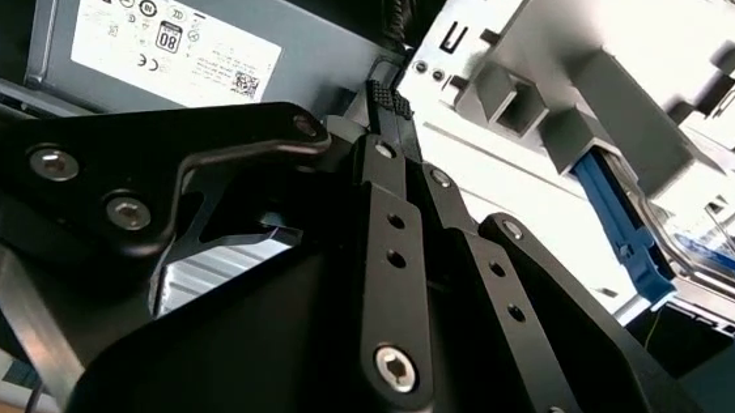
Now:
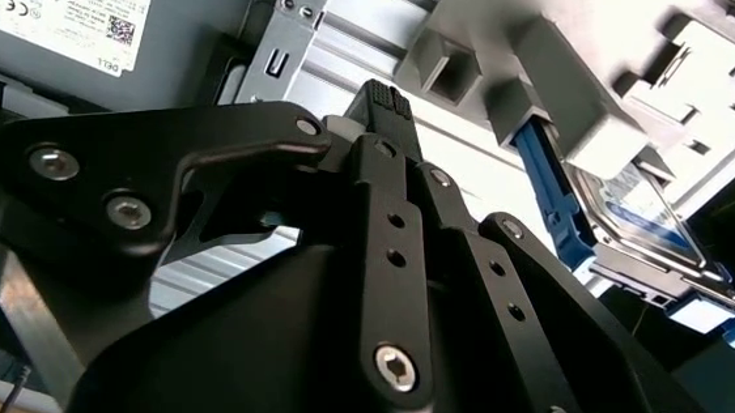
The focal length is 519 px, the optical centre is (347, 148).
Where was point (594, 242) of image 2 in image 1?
[672, 276]
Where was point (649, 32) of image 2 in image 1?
[705, 65]
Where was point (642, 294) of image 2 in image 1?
[714, 324]
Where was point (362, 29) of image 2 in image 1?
hidden
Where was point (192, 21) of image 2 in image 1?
[316, 77]
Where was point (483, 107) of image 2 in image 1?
[538, 135]
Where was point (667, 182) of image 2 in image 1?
[720, 208]
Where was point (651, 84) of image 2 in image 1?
[706, 114]
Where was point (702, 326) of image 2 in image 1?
out of view
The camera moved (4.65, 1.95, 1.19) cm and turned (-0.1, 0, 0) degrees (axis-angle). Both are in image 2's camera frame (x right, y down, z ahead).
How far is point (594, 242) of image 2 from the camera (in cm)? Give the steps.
Match in image 1: (672, 276)
Lens distortion: small
With the camera's turn undone = (672, 276) rotated by (0.1, 0, 0) degrees = (672, 275)
Shift in x = 672 - 594 = 78 px
Pixels from centre = 672 - 347 = 325 px
Depth = (focal length · move right - pixels from centre · move ahead) / shift = (519 · 4.65 - 325 · 1.19) / 78 = (2413.35 - 386.75) / 78 = 2026.6 / 78 = 26.0 cm
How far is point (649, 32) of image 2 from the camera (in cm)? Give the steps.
Match in image 1: (705, 65)
Lens distortion: small
With the camera's turn undone = (705, 65) rotated by (0.1, 0, 0) degrees = (705, 64)
Shift in x = 705 - 649 = 56 px
Pixels from centre = 705 - 347 = 358 px
Depth = (focal length · move right - pixels from centre · move ahead) / shift = (519 · 4.65 - 358 · 1.19) / 56 = (2413.35 - 426.02) / 56 = 1987.33 / 56 = 35.5 cm
